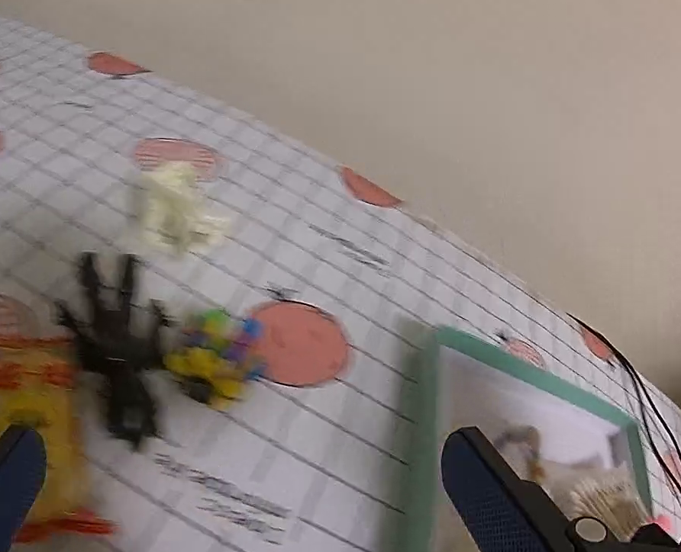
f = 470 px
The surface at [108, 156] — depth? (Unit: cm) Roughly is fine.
I'd say 31 cm.
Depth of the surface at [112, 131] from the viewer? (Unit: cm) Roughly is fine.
The surface at [112, 131] sits about 34 cm away.
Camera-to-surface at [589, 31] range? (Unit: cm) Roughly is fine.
Depth: 36 cm.
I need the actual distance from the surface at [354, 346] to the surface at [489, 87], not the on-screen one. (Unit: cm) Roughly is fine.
They're about 29 cm apart.
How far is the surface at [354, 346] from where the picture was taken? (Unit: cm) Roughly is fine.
29 cm.
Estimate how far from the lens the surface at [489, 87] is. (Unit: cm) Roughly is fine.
Roughly 42 cm from the viewpoint.
